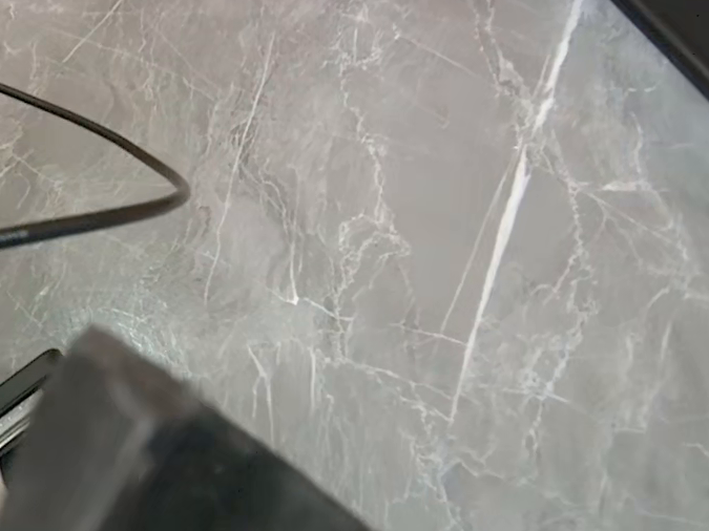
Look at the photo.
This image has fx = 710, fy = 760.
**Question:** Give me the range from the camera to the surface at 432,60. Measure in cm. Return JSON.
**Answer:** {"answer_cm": 38.7}

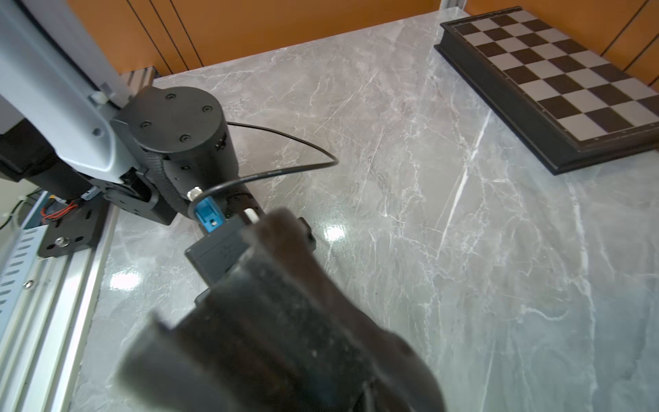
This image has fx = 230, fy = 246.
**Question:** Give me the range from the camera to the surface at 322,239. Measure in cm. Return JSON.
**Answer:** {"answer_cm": 27.4}

